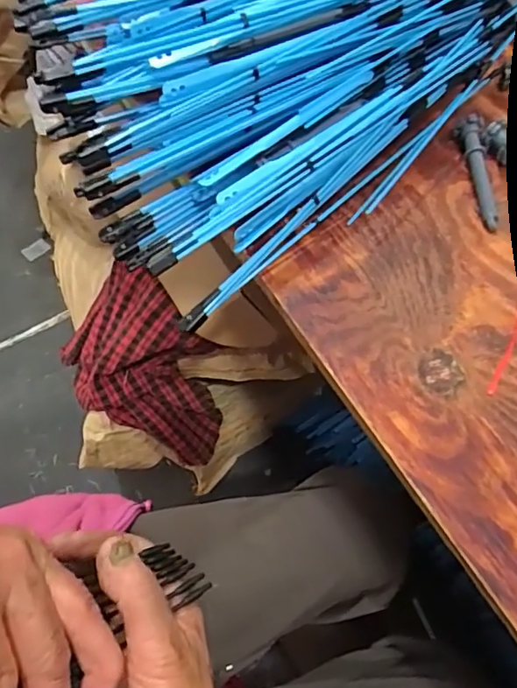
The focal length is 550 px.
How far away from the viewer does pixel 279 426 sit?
1003mm

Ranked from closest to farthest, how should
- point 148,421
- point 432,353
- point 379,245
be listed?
point 432,353 < point 379,245 < point 148,421

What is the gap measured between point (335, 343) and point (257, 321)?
0.29 metres

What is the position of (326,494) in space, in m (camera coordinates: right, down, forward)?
(0.066, 0.145, 0.531)

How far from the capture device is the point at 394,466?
316mm

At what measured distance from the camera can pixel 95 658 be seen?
0.26m

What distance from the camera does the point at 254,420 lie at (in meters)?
0.96

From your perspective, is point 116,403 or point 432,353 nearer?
point 432,353

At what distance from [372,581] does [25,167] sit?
53.13 inches

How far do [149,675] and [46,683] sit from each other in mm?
49

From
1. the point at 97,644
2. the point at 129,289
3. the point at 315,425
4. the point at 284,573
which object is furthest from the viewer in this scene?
the point at 315,425

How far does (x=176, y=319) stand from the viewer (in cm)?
67.9

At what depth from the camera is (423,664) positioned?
0.51 metres

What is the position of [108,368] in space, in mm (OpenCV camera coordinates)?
(-197, 33, 721)

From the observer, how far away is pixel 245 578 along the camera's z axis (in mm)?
475

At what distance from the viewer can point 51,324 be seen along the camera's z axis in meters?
1.25

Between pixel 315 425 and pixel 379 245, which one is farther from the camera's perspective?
pixel 315 425

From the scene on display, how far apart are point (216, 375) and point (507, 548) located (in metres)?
0.55

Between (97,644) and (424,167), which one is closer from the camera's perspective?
(97,644)

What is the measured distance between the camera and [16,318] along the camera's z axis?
125.7 centimetres

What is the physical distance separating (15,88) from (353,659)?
113.4 centimetres

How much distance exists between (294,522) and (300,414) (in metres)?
0.52

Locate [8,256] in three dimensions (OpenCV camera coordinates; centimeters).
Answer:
(-61.7, -21.5, 135.4)
